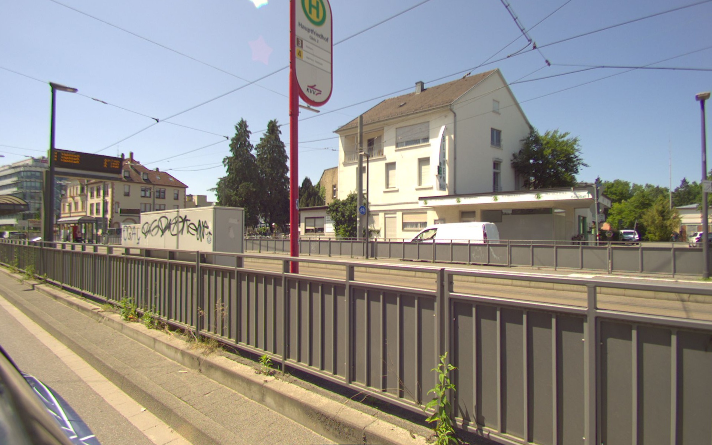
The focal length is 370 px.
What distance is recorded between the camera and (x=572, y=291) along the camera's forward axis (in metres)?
9.00

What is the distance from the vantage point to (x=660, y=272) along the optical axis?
397 inches

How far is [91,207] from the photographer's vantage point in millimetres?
76547

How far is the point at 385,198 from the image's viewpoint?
29426 millimetres

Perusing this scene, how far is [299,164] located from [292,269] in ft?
40.5

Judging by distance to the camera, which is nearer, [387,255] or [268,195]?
[387,255]

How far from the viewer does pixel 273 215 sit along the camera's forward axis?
5005 centimetres

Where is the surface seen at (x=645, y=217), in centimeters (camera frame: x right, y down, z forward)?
(4653, -51, 5836)

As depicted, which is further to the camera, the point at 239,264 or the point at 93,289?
the point at 93,289

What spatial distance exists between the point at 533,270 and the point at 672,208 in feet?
212

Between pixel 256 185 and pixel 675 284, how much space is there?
45.9m

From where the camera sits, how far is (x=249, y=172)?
157 ft

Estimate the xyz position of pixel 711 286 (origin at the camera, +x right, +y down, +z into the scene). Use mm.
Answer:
(7539, 1327, 7720)

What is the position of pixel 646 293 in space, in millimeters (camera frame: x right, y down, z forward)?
(6494, 1547, 8105)

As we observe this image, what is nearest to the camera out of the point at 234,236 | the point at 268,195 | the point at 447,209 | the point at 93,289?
the point at 234,236

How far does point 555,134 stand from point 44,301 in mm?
34310

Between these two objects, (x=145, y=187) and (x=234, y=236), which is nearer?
(x=234, y=236)

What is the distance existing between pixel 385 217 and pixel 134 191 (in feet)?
212

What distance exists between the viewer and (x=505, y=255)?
12.8 meters

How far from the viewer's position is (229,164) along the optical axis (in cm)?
4814

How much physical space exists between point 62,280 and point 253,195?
136 feet

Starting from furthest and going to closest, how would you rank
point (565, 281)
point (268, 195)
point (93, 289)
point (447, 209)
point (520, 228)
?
point (268, 195) → point (447, 209) → point (520, 228) → point (565, 281) → point (93, 289)

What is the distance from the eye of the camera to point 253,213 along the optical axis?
47.6m
